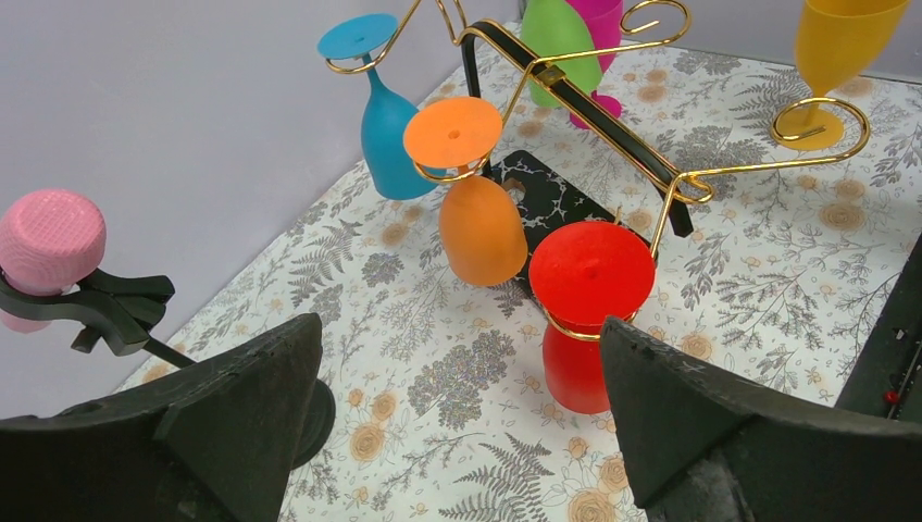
**Question:** How far are the tips of the gripper jaws from the pink microphone? Roughly is fine.
**Answer:** ~9 in

